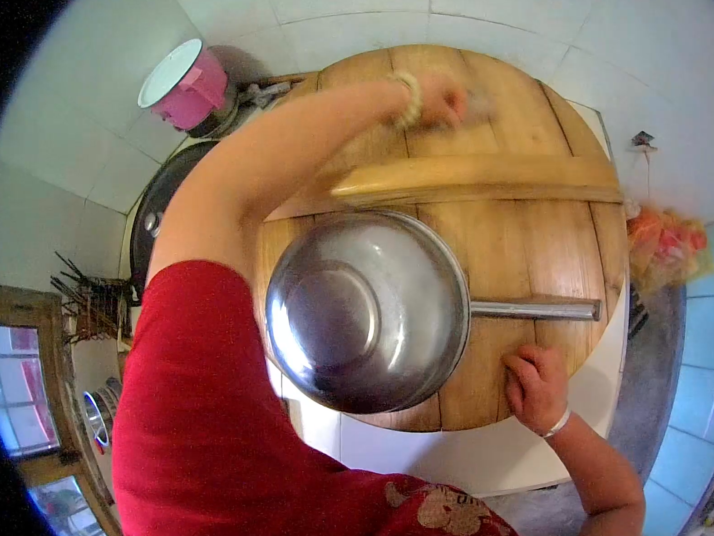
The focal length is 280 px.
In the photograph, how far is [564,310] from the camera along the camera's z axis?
0.256 meters

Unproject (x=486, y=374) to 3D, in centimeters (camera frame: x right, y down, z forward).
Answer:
(15.5, 12.9, 29.4)

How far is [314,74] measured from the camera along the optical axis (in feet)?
1.317

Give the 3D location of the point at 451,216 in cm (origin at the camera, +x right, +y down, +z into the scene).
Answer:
(11.5, -6.4, 32.2)

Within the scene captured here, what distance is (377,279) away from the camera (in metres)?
0.215

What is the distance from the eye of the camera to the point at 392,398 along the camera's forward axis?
0.229m

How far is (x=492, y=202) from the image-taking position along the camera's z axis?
316 millimetres

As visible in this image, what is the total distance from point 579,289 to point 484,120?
0.275m

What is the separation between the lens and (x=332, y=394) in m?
0.233

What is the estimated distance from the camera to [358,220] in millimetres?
288

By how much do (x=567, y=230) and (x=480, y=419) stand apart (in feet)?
0.918

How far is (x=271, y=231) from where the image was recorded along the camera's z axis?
0.359 meters

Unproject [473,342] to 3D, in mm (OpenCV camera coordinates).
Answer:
(137, 89, 303)

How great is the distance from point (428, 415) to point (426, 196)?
0.270 meters

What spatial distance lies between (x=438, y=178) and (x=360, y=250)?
5.07 inches

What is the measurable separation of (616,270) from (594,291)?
0.185ft

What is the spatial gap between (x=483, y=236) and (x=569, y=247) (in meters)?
0.130

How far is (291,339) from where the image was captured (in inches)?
9.65
